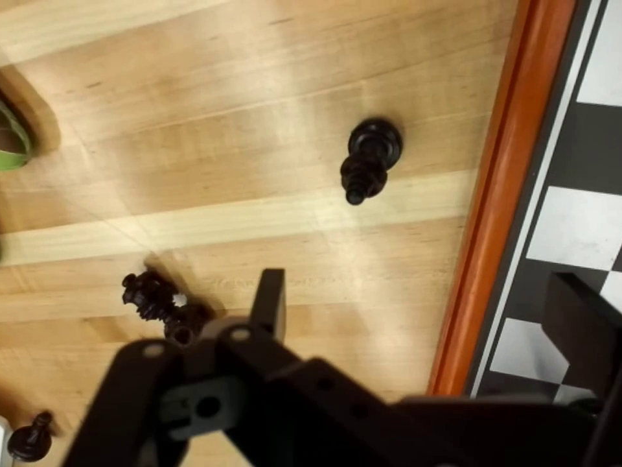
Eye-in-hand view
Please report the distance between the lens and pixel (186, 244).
It's about 314 mm away.
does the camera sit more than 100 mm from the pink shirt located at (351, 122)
I can't answer that: there isn't a pink shirt in the photo.
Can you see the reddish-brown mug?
no
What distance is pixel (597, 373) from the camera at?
127 mm, roughly.
